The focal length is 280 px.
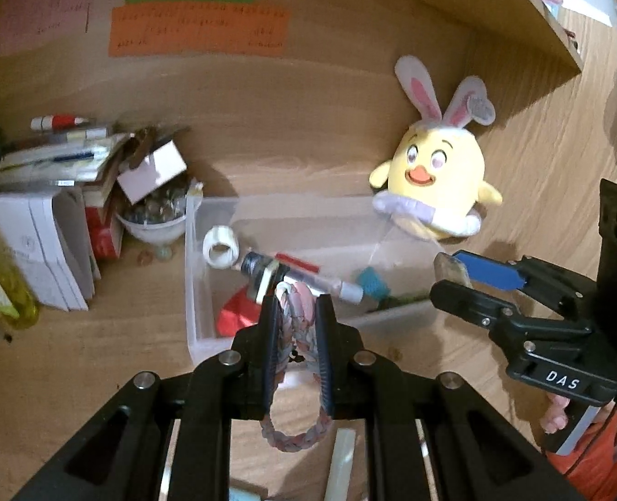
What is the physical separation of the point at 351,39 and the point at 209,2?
0.19m

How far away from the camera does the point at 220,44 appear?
24.4 cm

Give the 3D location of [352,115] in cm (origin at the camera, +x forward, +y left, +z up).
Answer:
(37.4, -6.5, 19.6)

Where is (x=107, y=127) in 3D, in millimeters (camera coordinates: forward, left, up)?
(221, 213, 128)

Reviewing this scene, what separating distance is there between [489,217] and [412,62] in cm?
27.0

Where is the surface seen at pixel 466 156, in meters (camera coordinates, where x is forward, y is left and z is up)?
(0.330, -0.220, 0.125)

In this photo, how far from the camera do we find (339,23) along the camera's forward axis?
0.27m

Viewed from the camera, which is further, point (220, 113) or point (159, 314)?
point (220, 113)

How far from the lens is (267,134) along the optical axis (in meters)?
0.35

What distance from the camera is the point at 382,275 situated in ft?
1.15

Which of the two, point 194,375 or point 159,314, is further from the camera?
point 159,314

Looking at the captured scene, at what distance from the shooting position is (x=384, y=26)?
287mm

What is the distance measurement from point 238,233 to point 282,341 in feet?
0.69

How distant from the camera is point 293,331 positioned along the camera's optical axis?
118 millimetres

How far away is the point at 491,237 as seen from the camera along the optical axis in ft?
1.29

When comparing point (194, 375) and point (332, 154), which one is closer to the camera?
point (194, 375)

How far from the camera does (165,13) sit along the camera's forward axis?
191 mm

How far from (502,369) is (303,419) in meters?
0.25

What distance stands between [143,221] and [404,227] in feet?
1.00

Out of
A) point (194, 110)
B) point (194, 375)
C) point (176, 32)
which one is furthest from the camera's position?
point (194, 110)

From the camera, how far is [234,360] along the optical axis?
0.256ft

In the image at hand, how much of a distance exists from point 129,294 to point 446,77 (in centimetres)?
55.5

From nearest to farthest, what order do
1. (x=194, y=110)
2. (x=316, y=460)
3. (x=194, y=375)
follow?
(x=194, y=375)
(x=316, y=460)
(x=194, y=110)
